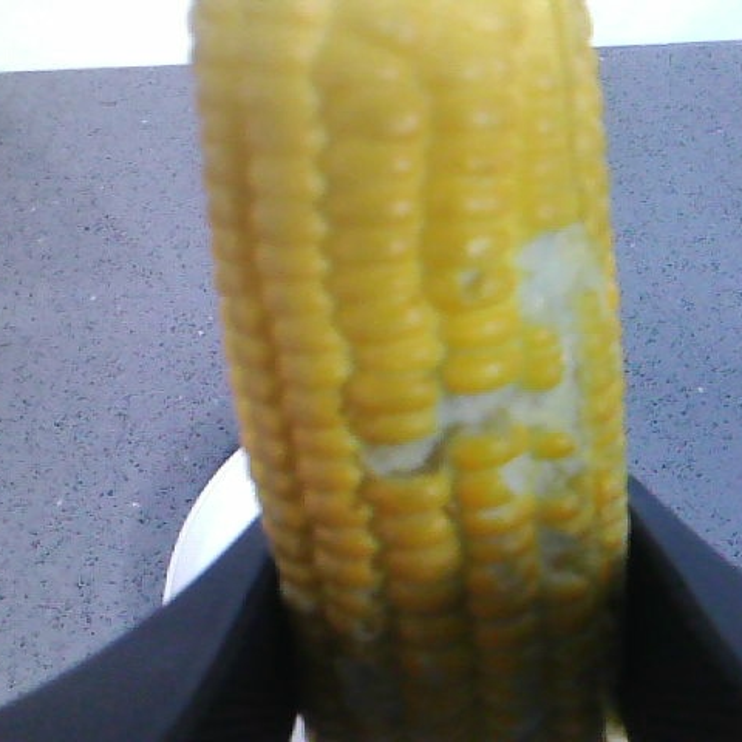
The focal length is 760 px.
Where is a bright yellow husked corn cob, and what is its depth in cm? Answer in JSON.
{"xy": [405, 178], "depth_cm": 7.4}
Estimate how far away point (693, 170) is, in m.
0.498
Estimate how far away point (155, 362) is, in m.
0.444
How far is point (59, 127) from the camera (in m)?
0.516
